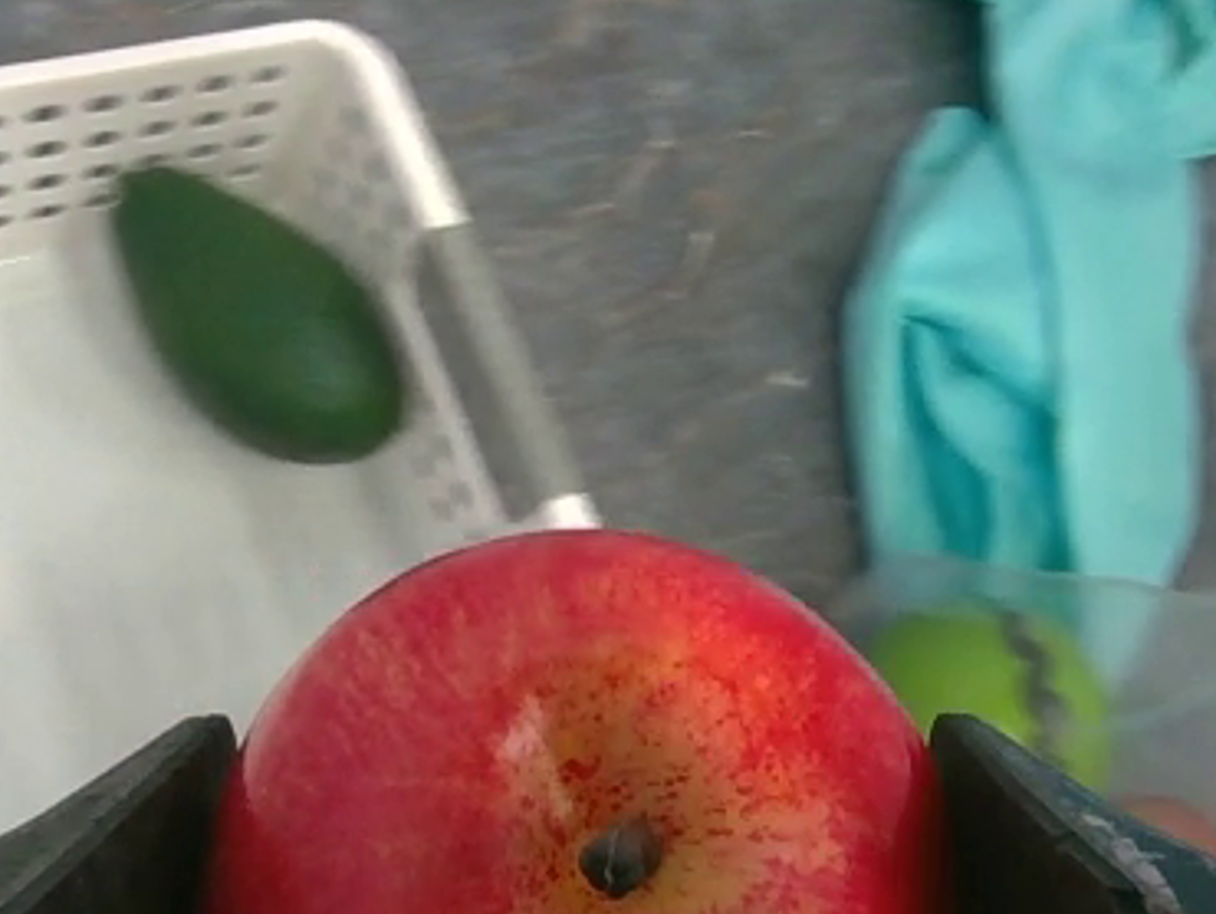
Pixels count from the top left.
Turning the photo upside down by spinning it 180 degrees, on which side would the dark green avocado appear, right or left? Right.
Compared with panning left, does panning the camera right carry less or more chance of the dark green avocado blocking the middle of the view? Less.
